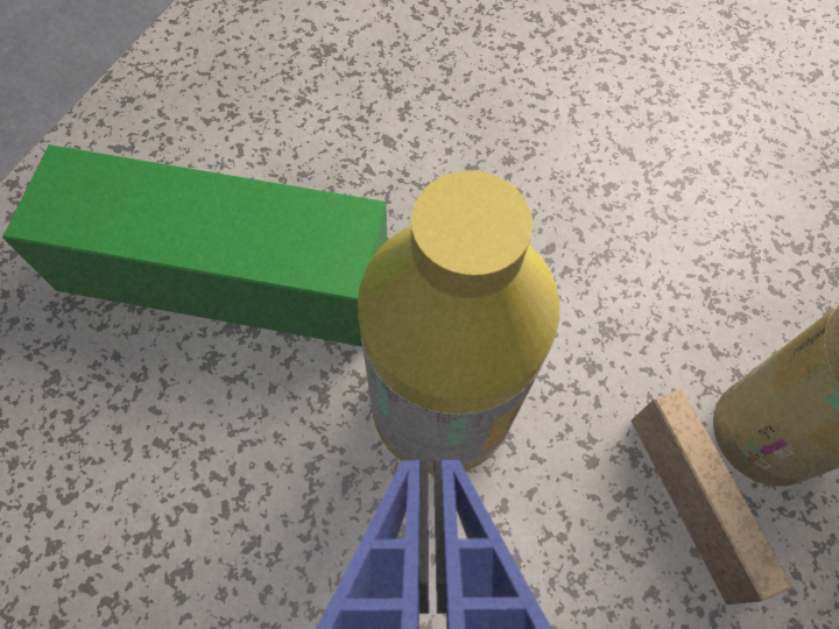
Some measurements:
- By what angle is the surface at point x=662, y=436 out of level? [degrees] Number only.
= 90
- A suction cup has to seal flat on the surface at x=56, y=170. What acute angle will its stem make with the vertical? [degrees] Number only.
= 0
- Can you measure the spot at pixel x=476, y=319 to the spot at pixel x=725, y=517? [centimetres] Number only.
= 14.5
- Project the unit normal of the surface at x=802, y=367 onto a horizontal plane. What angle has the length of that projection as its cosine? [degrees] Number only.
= 0
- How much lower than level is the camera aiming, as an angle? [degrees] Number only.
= 66
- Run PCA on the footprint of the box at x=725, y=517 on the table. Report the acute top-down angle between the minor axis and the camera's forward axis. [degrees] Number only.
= 69
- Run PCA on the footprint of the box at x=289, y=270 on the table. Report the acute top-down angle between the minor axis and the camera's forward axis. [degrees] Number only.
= 11
